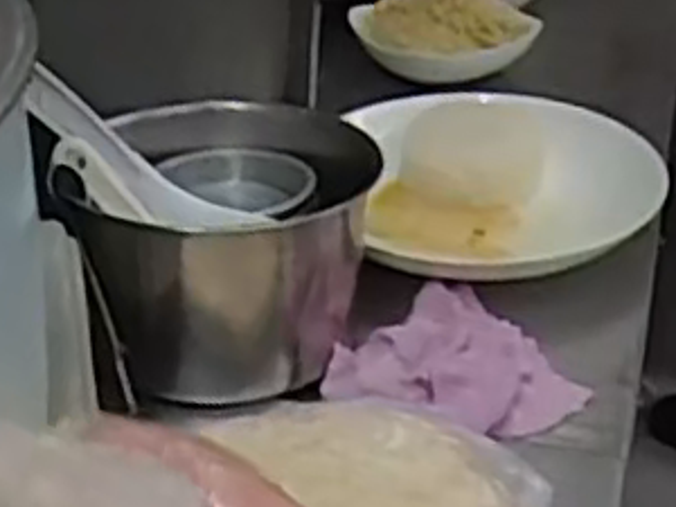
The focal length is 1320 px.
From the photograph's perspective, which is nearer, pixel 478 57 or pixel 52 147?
pixel 52 147

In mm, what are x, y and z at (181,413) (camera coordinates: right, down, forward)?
(-91, 93, 766)

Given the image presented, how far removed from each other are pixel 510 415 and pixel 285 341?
0.446ft

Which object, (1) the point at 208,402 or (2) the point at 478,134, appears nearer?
(1) the point at 208,402

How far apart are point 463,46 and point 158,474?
772 mm

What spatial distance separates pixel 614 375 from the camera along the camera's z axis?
2.660 ft

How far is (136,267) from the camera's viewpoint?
0.727m

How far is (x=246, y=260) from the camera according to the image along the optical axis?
2.382 ft

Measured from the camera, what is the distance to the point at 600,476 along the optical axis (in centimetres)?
72.4

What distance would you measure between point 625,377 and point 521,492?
17.1 centimetres

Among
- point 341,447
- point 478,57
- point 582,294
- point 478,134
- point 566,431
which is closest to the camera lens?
point 341,447

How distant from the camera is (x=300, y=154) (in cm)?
84.3

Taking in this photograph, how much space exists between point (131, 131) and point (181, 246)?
0.479 feet

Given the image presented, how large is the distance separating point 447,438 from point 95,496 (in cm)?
28.5

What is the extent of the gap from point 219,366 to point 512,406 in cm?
17.0

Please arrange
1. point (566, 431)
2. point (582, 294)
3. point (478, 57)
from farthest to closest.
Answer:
point (478, 57), point (582, 294), point (566, 431)

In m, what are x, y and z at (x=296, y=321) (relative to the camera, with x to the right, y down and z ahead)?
(-0.025, 0.041, 0.794)

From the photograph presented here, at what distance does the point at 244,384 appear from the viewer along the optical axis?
781 millimetres

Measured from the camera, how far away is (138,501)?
419 millimetres

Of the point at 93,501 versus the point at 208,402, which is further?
the point at 208,402

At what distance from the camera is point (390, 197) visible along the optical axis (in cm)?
95.1

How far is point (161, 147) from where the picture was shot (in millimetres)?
851

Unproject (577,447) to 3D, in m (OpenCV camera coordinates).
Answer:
(0.131, 0.106, 0.744)
